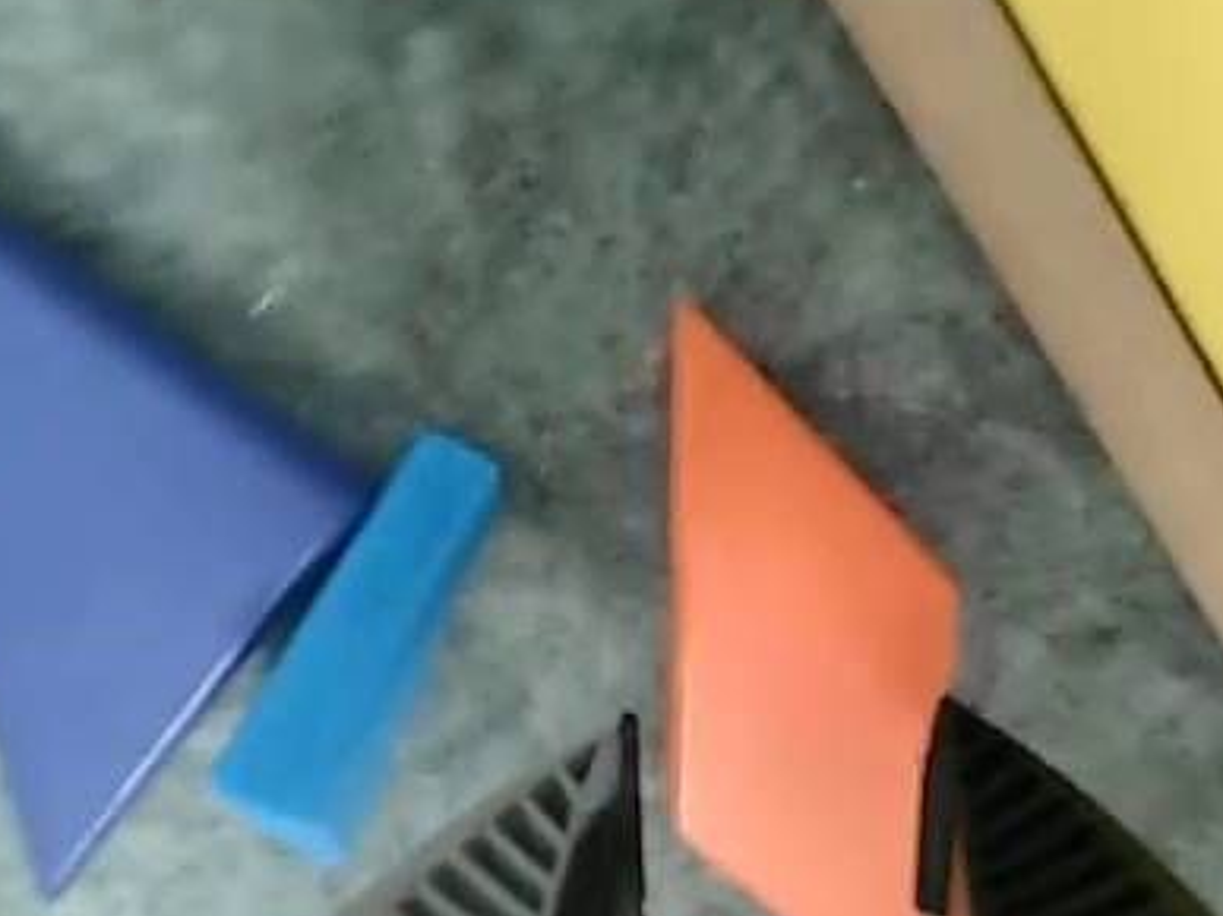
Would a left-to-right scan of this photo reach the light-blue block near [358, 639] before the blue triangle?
no
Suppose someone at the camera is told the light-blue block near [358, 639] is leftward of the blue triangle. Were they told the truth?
no
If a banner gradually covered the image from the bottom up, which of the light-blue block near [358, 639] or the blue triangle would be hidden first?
the light-blue block
